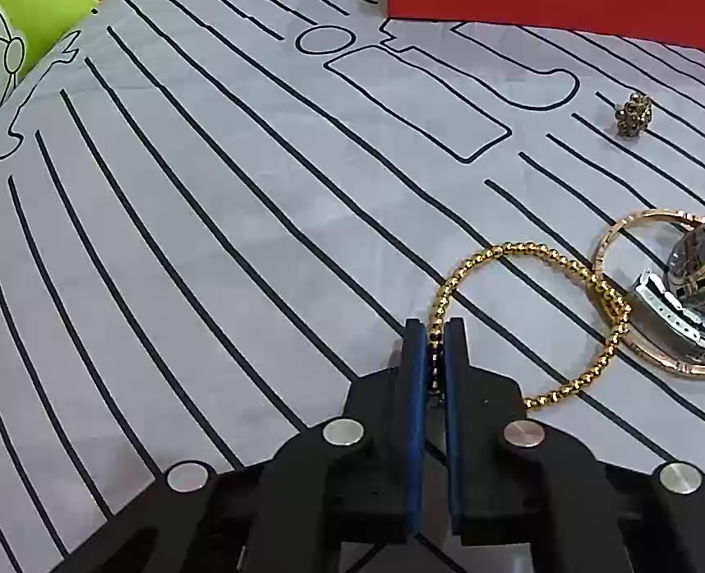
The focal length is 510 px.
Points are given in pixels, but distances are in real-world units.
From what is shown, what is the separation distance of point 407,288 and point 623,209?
3.10 inches

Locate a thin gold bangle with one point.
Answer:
(660, 213)

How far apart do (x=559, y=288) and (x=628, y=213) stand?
42 mm

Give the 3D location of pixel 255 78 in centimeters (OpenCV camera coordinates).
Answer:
(-4.1, -8.1, 18.7)

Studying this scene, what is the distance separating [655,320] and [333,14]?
190mm

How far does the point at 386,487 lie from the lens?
0.069m

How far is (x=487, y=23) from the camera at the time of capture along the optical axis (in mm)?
206

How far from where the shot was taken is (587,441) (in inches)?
4.44

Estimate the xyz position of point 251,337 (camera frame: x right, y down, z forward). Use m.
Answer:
(-0.027, 0.014, 0.134)

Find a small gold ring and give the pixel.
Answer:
[633, 114]

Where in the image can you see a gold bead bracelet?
(516, 258)

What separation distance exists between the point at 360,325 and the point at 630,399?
7.5 centimetres

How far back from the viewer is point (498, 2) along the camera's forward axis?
195mm

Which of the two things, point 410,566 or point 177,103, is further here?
point 177,103

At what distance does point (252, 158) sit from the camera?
0.165 metres

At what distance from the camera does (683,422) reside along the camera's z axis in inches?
4.39

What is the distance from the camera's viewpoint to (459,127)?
170mm

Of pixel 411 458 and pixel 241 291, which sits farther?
pixel 241 291

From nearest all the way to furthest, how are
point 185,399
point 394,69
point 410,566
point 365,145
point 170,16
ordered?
point 410,566
point 185,399
point 365,145
point 394,69
point 170,16

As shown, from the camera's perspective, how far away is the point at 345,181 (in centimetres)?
15.9
